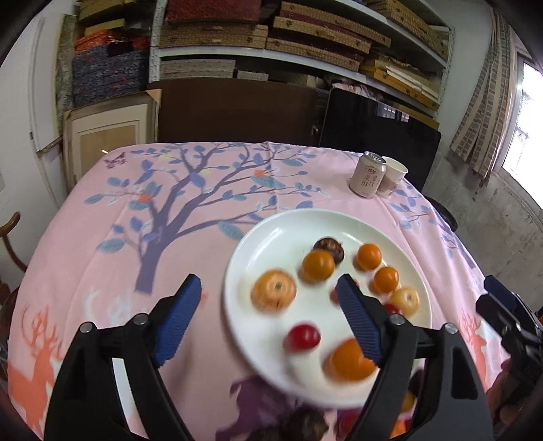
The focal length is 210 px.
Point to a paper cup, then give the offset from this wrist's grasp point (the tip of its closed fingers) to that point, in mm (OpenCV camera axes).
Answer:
(394, 176), offset (285, -141, 272)

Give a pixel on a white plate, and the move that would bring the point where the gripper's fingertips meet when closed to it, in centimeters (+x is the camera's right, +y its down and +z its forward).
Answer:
(288, 233), offset (2.7, -2.1, 14.4)

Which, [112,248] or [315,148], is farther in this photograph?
[315,148]

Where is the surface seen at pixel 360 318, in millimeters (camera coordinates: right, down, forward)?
(42, 43, 81)

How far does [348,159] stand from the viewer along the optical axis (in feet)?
1.851

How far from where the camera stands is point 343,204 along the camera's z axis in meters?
0.390

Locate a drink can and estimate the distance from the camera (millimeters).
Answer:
[368, 172], 390 millimeters

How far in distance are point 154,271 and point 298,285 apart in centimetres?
17.1

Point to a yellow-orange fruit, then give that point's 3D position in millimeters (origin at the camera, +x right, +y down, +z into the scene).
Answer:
(317, 265), at (54, 46, 222)

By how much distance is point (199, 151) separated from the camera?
17.77 inches

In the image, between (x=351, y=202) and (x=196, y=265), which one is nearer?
(x=196, y=265)

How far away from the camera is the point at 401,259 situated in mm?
257

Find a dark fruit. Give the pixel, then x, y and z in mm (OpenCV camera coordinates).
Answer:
(334, 245), at (84, 28, 257)

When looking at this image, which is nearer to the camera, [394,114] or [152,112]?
[152,112]

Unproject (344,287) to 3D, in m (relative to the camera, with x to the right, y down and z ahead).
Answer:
(0.041, 0.034, 0.103)

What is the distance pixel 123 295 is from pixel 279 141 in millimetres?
1063

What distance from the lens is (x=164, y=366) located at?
5.67 inches

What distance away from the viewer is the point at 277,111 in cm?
97.6

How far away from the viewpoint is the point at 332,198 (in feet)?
1.308

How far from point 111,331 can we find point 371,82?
1.421m

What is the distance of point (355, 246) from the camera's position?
11.32 inches

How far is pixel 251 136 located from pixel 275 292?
3.271ft
